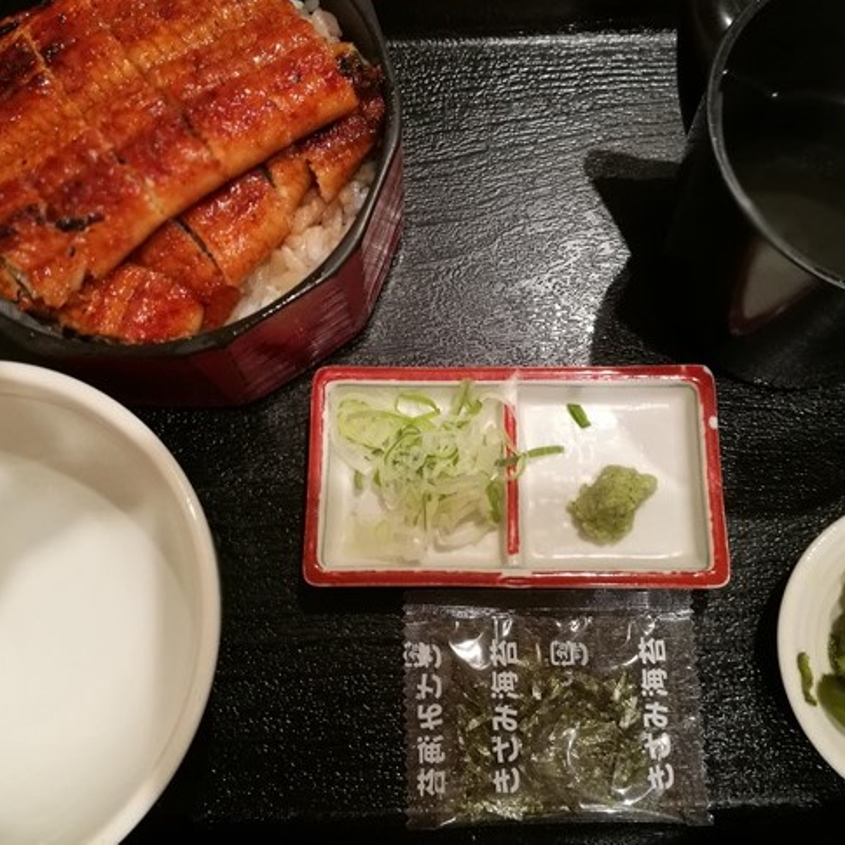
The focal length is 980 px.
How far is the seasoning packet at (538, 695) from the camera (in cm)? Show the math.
Edges: (403, 718), (702, 718)
True size ~ 9.2 cm
Apparent size = 702 - 403 = 299 px
Distance from the camera = focal length * true size / apparent size = 980 * 9.2 / 299 = 30.2 cm
